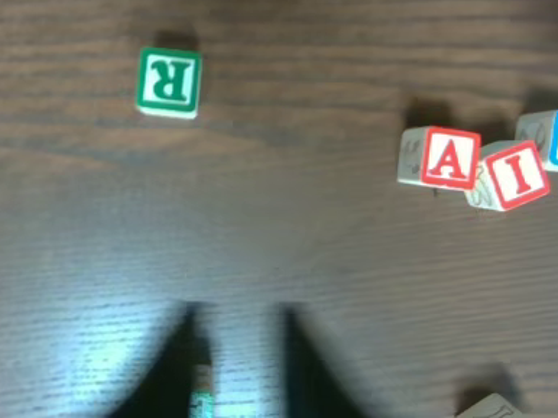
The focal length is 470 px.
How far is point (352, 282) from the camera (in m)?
0.266
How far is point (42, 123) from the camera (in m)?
0.253
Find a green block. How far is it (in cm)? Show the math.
Position in the image: (169, 68)
Opposite edges: (166, 116), (172, 50)
Size in the image = sqrt((172 - 166)^2 + (116 - 50)^2) = 66 px
Physical size: about 3.2 cm
Depth = focal length * physical size / size in the image = 470 * 3.2 / 66 = 22.8 cm
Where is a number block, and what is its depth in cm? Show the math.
Position in the image: (513, 184)
Opposite edges: (474, 185), (541, 163)
Size in the image = sqrt((541 - 474)^2 + (185 - 163)^2) = 71 px
Physical size: about 3.5 cm
Depth = focal length * physical size / size in the image = 470 * 3.5 / 71 = 23.2 cm
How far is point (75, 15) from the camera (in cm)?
25.5
